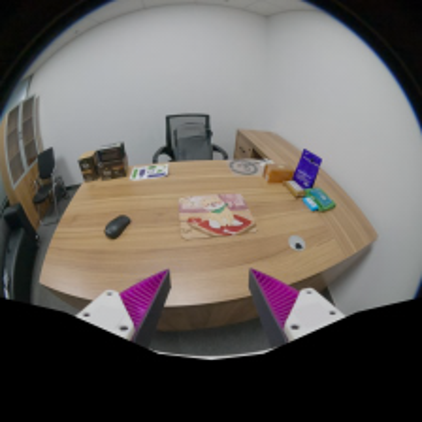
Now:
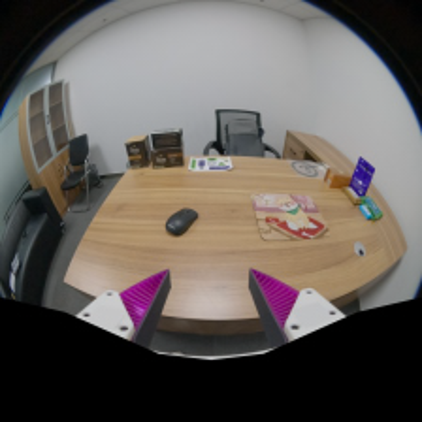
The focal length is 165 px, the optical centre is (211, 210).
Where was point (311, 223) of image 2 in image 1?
[236, 220]
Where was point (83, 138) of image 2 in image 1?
[50, 151]
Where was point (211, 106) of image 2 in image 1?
[164, 111]
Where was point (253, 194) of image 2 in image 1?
[181, 198]
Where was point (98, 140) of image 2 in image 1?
[63, 152]
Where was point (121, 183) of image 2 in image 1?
[77, 196]
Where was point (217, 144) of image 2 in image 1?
[168, 149]
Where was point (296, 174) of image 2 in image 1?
[232, 173]
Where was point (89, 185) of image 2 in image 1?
[57, 197]
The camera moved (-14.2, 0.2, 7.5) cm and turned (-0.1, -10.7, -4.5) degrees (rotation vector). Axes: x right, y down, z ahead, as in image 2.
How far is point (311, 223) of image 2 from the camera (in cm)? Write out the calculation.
Same point in image 1: (236, 220)
Lens distortion: too large to triangulate
Estimated depth ~ 47.2 cm
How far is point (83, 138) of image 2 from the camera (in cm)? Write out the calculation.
Same point in image 1: (50, 151)
Lens distortion: too large to triangulate
Estimated depth ~ 135.0 cm
